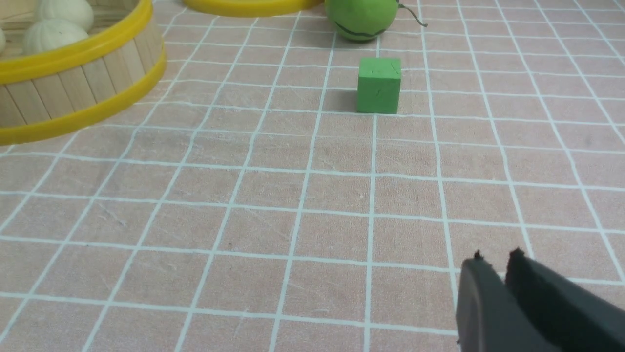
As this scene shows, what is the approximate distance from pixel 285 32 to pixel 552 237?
1.163 feet

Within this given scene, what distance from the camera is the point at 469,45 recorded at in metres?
0.46

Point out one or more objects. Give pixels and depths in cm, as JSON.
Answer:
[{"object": "basket", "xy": [72, 87], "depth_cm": 36.0}]

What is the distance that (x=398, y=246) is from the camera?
0.28 metres

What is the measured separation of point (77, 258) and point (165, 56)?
0.786ft

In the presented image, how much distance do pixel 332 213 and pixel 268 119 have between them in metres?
0.12

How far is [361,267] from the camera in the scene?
0.876 ft

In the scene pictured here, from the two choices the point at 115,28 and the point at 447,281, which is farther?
the point at 115,28

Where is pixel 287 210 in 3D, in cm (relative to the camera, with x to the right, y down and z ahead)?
(-1.7, 2.0, 30.3)

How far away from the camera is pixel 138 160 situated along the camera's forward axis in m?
0.35

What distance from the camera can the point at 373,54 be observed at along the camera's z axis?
0.46 m

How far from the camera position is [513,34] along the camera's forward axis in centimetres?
47.6

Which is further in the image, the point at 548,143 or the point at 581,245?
the point at 548,143

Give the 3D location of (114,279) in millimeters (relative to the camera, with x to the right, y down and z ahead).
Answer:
(-120, 59, 269)

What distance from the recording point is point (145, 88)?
0.41 meters

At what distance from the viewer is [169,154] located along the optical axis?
352mm

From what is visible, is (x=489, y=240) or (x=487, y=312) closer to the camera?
(x=487, y=312)

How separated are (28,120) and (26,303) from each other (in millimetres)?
169
